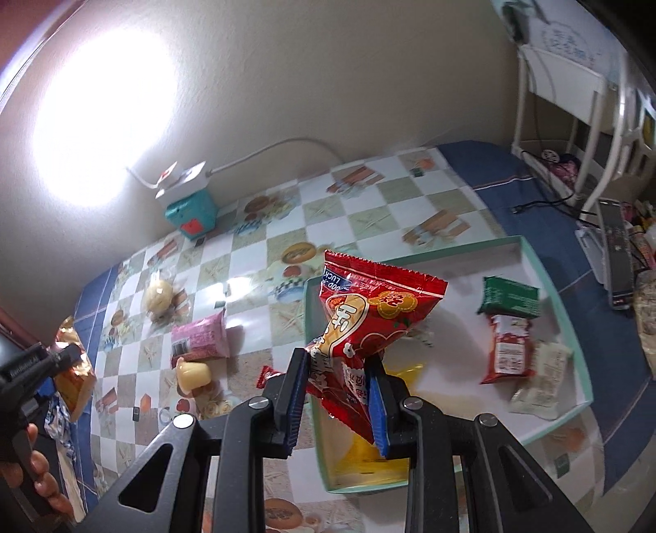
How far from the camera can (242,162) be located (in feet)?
1.39

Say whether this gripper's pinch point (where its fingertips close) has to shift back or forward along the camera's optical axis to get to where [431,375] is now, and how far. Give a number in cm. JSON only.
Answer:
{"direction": "forward", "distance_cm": 10.3}

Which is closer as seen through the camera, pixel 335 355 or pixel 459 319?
pixel 335 355

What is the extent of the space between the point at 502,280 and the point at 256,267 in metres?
0.33

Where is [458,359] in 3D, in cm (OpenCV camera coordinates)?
(13.2, 7.4, 23.4)

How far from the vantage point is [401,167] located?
41.9 centimetres

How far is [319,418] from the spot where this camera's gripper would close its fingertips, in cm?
12.6

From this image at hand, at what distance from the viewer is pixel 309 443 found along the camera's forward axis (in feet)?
0.74

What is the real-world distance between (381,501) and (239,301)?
30.6 cm

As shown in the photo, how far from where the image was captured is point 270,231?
0.41 metres

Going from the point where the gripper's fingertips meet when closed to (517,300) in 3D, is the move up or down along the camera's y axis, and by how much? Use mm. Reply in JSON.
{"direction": "up", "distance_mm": 23}

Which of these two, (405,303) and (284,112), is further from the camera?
(284,112)

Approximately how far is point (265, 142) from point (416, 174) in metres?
0.28

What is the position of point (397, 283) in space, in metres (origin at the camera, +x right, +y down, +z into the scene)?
(0.031, -0.003, 0.115)

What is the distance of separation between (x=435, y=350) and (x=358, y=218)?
226 mm

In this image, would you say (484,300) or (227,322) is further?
(227,322)

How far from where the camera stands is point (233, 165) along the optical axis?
0.38 m

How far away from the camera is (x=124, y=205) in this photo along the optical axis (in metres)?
0.41

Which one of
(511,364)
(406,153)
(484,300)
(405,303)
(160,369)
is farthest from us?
(406,153)

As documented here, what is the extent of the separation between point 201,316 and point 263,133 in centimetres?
33.7

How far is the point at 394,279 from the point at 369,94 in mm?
428

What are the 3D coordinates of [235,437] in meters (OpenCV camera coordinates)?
(-0.027, 0.042, 0.058)

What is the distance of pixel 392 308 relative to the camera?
10.4 centimetres

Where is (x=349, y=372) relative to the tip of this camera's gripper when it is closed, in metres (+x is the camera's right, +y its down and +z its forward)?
(0.006, -0.001, -0.027)

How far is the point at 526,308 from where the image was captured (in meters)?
0.21

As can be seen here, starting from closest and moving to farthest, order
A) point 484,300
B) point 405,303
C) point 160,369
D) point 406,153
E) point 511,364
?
1. point 405,303
2. point 511,364
3. point 484,300
4. point 160,369
5. point 406,153

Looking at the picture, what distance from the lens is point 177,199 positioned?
1.254 ft
